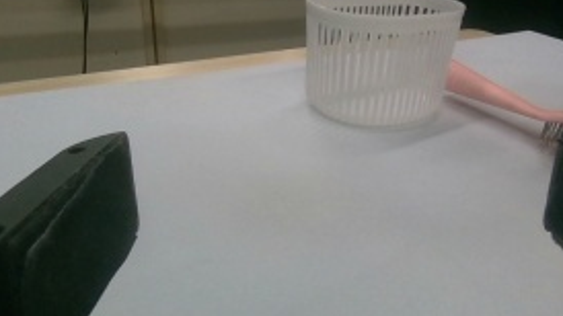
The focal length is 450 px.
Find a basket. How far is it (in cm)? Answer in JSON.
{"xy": [381, 33], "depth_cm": 32.5}
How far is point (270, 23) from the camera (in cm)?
165.1
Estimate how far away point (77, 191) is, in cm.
7.0
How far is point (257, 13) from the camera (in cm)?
161.2
